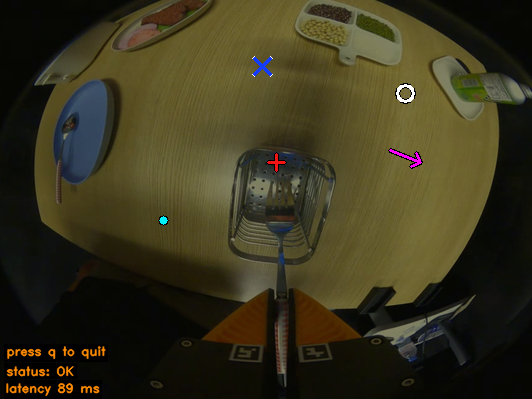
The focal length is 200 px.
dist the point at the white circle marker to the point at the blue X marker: 191 mm.
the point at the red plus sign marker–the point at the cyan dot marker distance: 192 mm.
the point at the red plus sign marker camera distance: 215 mm.
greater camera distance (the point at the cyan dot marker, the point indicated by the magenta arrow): The point at the cyan dot marker.
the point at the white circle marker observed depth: 185 mm.
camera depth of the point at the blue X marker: 194 mm.
